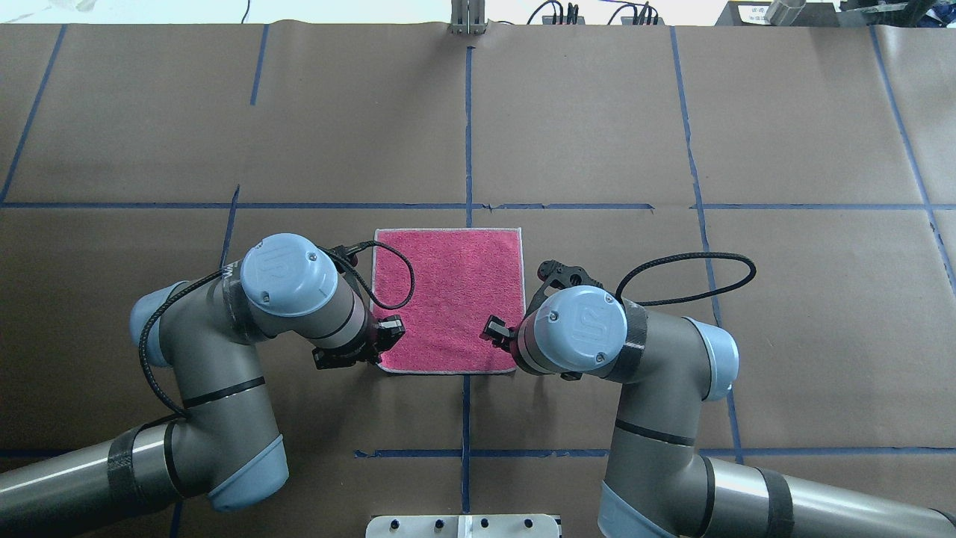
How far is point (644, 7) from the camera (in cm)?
113.1
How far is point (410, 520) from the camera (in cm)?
70.9
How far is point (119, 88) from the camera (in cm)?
97.4
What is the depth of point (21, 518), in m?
0.44
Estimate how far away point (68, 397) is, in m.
0.78
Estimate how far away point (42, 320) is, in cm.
82.0
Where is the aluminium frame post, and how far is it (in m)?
(467, 17), 0.992 m
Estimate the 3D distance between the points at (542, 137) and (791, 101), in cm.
47.8
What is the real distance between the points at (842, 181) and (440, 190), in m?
0.71
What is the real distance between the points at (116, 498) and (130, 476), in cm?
2.1
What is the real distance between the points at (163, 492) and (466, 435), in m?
0.40
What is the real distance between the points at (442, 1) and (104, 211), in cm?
81.9
